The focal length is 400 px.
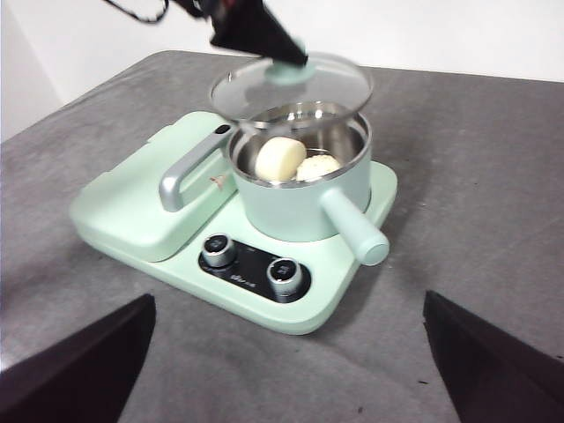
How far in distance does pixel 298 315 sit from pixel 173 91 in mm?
698

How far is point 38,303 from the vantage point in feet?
1.63

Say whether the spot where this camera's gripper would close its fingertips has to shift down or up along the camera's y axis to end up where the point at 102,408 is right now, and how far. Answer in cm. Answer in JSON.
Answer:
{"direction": "down", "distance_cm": 1.8}

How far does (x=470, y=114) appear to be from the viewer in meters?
0.65

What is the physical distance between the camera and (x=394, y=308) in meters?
0.42

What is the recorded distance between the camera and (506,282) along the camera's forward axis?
0.42 metres

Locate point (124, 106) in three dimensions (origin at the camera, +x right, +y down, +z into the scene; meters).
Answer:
(-0.359, -0.228, 0.873)

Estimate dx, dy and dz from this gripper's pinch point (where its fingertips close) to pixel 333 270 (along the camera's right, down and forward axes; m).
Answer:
(0.043, 0.031, 0.273)

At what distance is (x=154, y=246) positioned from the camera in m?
0.43

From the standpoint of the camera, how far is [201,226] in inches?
18.44

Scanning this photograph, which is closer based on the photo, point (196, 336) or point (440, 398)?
point (440, 398)

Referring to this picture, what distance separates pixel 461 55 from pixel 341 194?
0.52 meters

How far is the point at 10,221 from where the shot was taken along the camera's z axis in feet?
2.06

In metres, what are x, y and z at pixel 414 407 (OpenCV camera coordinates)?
(0.108, 0.171, 0.345)

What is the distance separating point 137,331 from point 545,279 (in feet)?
1.43

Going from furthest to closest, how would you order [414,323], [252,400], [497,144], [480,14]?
[480,14] > [497,144] > [414,323] > [252,400]

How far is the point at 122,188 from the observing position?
19.62 inches

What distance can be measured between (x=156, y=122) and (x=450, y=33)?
0.58 m

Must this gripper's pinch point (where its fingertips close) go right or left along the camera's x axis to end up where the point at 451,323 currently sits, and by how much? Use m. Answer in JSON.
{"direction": "right", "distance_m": 0.040}

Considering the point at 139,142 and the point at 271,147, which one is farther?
the point at 139,142

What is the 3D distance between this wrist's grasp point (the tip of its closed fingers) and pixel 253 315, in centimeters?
26.9

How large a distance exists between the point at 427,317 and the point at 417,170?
48.4 centimetres

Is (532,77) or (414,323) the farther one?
(532,77)

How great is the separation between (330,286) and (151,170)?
0.29 m

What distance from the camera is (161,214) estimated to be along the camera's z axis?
0.45 m

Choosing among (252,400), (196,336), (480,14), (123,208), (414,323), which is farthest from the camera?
(480,14)

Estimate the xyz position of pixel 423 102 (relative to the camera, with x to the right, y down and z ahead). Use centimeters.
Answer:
(23.6, -18.9, 70.1)
